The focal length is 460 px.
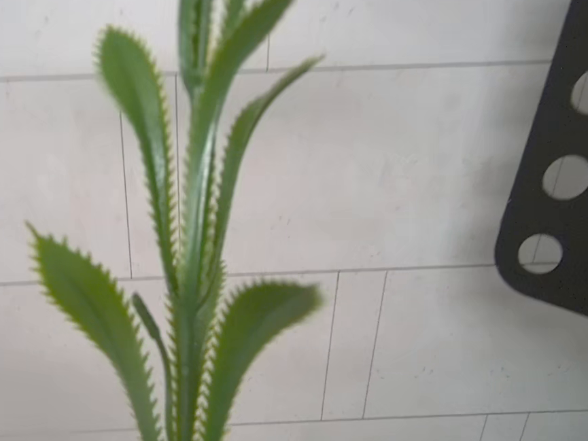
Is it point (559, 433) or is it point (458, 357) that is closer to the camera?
point (458, 357)

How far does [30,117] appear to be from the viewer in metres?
0.27

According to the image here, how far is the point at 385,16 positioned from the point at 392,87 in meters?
0.04

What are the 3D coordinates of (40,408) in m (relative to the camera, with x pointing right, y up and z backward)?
(-0.203, -0.141, -0.319)

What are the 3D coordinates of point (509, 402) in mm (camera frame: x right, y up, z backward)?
(177, -148, -427)

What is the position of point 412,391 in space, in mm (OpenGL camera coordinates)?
(95, -136, -401)

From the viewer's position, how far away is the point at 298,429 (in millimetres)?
385

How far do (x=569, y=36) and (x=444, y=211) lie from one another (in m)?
0.11

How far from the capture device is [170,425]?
3.96 inches

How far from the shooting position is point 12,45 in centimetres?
26.0

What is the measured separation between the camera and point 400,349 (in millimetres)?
387

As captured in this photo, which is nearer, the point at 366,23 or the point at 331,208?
the point at 366,23

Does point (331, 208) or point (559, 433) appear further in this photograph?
point (559, 433)

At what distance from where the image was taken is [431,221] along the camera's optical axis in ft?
1.19

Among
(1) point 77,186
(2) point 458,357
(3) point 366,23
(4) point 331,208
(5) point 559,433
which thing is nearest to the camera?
(1) point 77,186

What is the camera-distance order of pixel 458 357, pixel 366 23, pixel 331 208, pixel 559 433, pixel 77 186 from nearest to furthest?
pixel 77 186
pixel 366 23
pixel 331 208
pixel 458 357
pixel 559 433

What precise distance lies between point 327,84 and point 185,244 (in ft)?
0.79

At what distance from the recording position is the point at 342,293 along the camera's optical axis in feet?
1.18

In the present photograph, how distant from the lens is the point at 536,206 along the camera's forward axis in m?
0.32

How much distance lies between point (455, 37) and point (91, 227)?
0.26m

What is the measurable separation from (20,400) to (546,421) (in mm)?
451

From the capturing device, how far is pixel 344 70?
31.9 cm

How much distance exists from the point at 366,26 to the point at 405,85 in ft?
0.14
